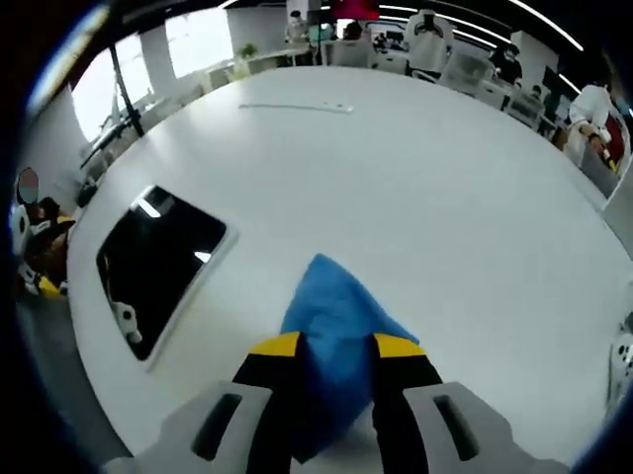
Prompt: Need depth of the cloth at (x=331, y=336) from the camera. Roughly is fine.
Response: 4 in.

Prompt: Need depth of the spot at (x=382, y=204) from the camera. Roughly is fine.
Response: 8 in.

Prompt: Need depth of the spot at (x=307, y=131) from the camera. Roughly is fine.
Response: 11 in.

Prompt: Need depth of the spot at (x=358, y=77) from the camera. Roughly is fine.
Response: 21 in.

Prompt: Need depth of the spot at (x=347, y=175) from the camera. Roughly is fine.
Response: 9 in.

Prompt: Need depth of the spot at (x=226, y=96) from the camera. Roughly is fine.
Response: 20 in.

